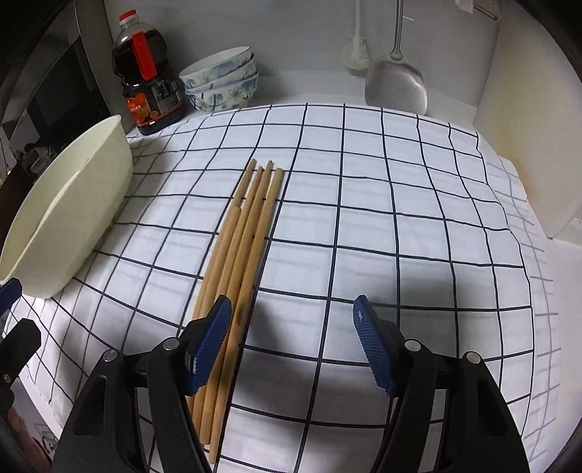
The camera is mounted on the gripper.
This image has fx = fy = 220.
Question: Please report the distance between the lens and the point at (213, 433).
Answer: About 9.2 cm from the camera.

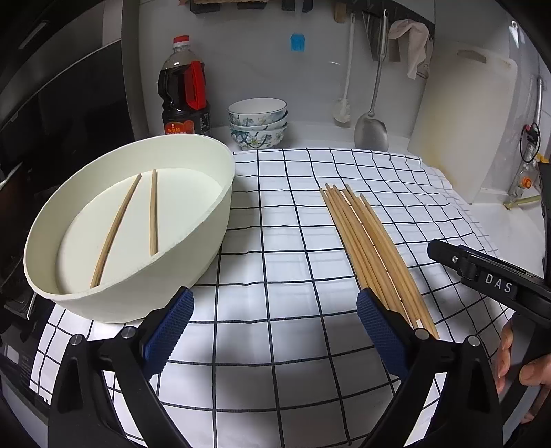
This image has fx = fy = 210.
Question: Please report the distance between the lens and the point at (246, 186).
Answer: About 31.6 cm from the camera.

